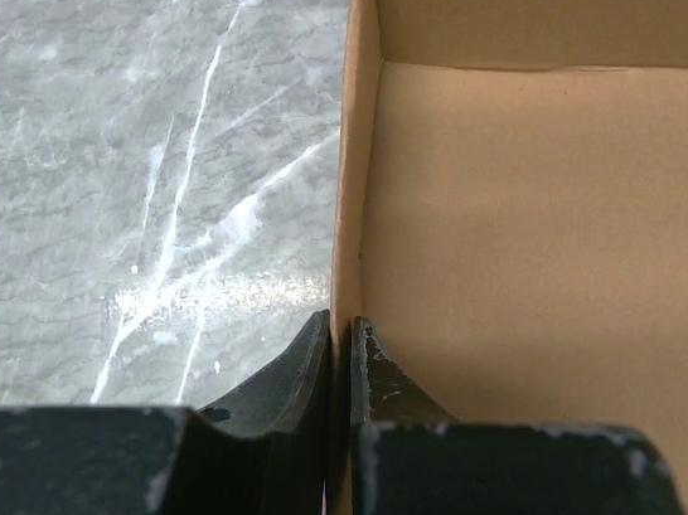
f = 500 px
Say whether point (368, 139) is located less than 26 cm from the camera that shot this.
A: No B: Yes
B
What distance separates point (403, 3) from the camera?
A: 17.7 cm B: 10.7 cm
A
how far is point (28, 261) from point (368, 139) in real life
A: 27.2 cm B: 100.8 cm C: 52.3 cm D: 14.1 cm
D
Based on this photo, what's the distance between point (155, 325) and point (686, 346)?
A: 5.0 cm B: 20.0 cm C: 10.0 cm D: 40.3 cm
B
